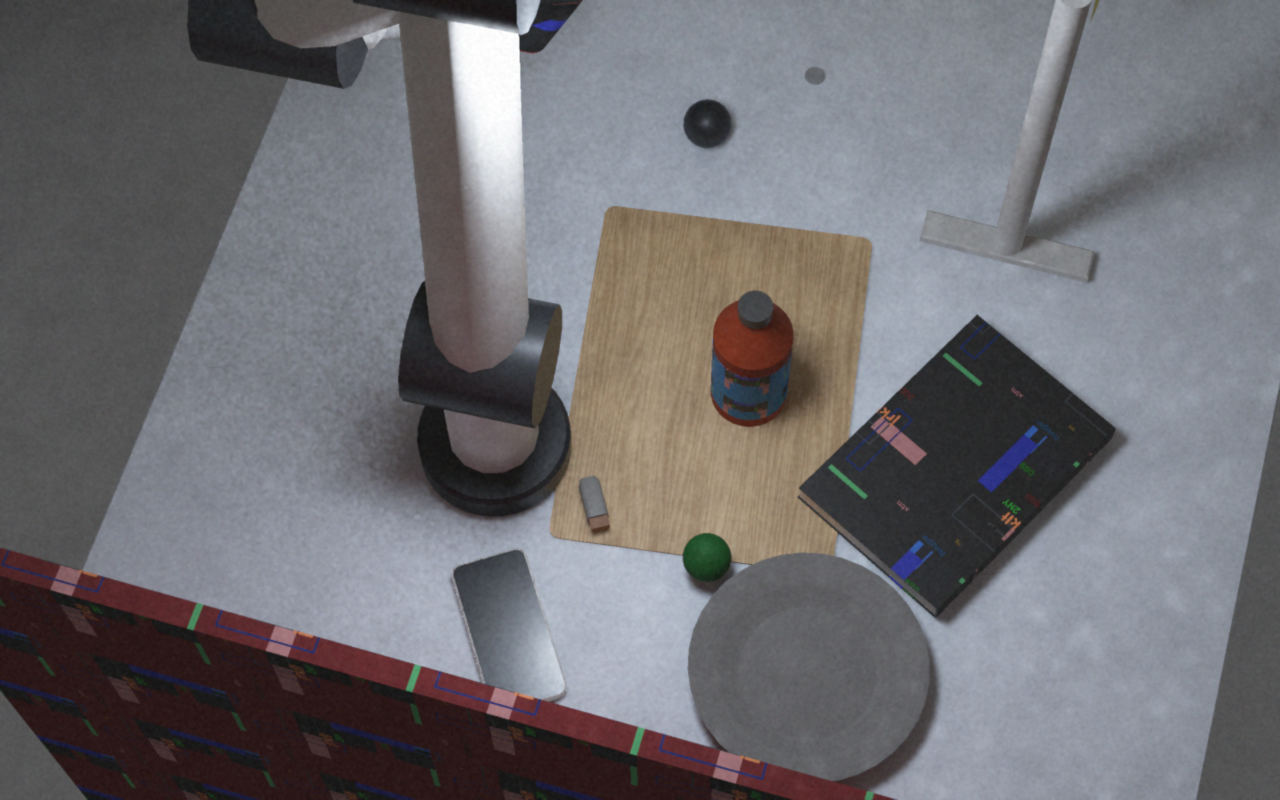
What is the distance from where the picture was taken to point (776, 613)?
2.089m

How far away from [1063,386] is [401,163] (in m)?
0.659

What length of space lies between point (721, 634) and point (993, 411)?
321 millimetres

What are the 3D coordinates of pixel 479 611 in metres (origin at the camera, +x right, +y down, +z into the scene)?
(-0.140, 0.184, 2.087)

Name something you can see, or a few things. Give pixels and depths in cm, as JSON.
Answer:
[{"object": "plate", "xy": [809, 665], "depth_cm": 206.9}, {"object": "coin", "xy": [815, 75], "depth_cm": 232.5}]

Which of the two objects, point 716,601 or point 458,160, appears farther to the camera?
point 716,601

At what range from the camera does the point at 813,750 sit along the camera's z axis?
79.99 inches

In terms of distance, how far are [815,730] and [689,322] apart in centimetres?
40.5

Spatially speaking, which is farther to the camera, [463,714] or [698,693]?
[698,693]

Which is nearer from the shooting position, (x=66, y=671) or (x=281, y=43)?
(x=281, y=43)

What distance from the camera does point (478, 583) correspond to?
6.884 ft

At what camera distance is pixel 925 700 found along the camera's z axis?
2036 mm

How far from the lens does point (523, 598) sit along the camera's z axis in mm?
2092

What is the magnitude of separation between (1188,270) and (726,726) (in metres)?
0.624

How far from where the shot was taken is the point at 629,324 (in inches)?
87.04

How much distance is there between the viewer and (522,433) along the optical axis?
2.065m

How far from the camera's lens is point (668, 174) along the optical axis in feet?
7.484

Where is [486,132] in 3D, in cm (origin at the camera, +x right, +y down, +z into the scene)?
(-10.7, -18.7, 167.4)
